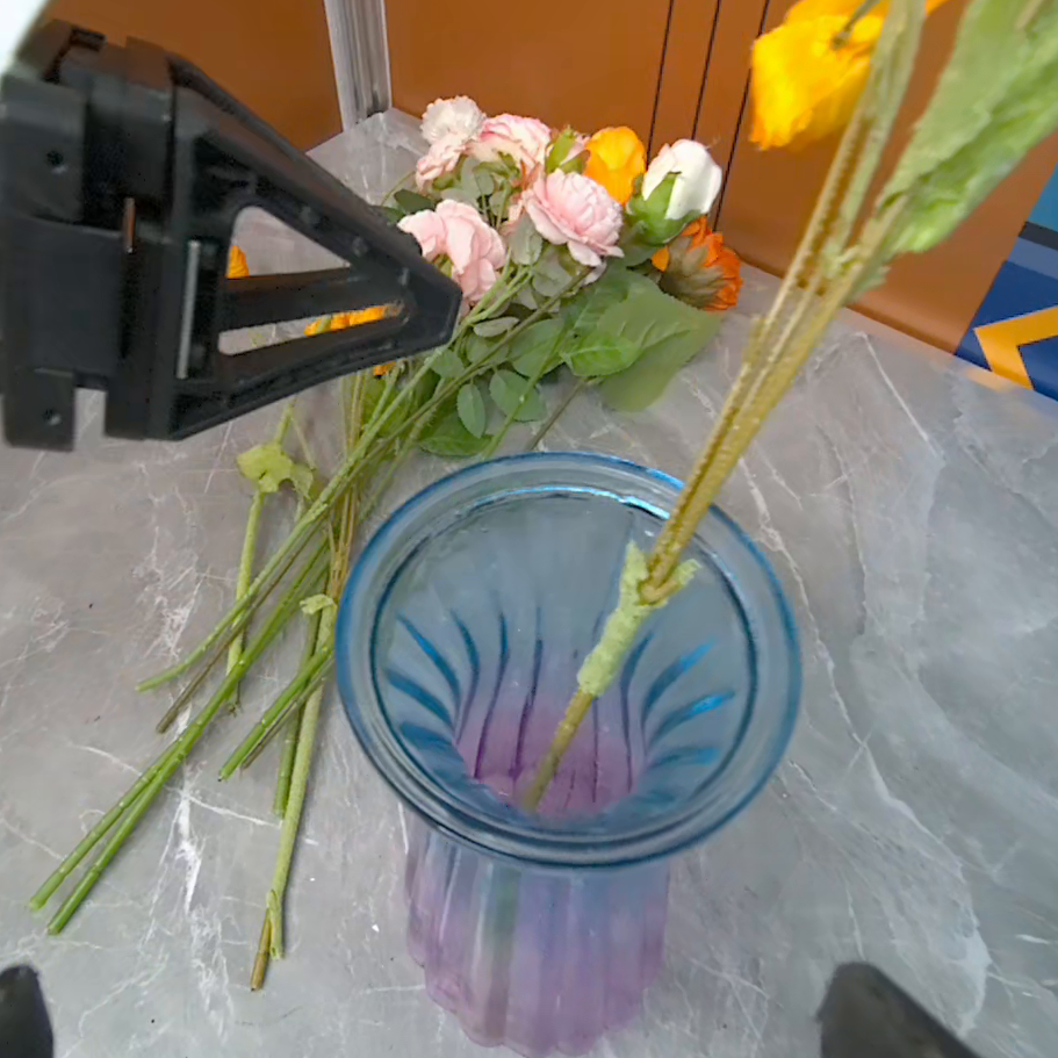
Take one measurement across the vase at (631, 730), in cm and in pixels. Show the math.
True size ≈ 8.6 cm
Endpoints: (396, 795), (799, 685)
Size in the image = √((799 − 396)² + (795 − 685)²) = 418 px
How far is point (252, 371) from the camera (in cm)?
18.5
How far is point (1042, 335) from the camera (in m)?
0.523
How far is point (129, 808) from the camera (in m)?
0.378
